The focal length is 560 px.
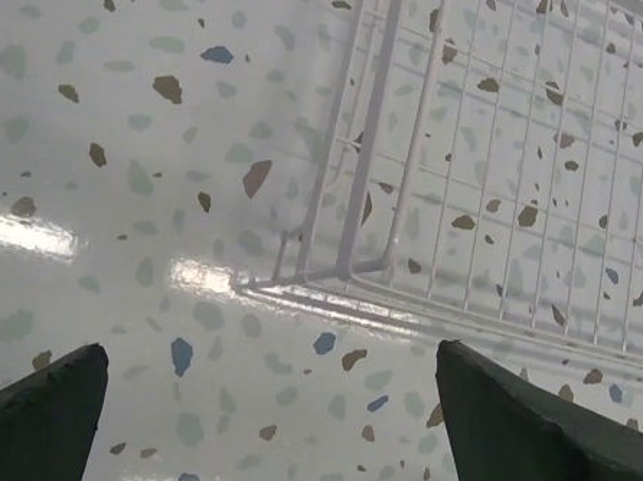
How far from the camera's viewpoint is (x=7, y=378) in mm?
286

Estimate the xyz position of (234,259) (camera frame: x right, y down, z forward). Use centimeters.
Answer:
(-5.3, 1.2, 33.8)

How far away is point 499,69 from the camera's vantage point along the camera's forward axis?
0.430m

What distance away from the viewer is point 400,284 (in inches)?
14.85

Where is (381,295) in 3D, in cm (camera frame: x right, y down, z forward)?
(3.9, 3.7, 37.1)

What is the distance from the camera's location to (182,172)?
33.3 cm

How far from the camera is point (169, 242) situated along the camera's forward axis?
32.5cm

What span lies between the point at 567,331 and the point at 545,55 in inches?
8.48

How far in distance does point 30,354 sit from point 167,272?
84mm

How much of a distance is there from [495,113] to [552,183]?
7.1 centimetres

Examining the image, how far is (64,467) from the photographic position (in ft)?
0.381

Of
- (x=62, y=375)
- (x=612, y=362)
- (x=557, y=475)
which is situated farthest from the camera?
(x=612, y=362)

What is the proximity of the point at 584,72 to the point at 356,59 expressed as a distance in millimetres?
203

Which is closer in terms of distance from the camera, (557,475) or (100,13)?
(557,475)

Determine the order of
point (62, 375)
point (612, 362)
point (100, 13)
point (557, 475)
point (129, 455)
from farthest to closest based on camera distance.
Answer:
1. point (612, 362)
2. point (100, 13)
3. point (129, 455)
4. point (62, 375)
5. point (557, 475)

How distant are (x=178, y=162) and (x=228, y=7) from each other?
0.106 m

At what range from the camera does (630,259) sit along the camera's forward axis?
45.7 cm

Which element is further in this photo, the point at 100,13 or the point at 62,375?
the point at 100,13

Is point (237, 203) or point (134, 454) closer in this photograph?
point (134, 454)

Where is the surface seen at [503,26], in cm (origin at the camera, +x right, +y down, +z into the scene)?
(13.9, -16.3, 43.6)

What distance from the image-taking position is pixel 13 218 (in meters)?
0.296

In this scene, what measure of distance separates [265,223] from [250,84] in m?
0.089

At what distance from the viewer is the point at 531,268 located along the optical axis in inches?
16.51
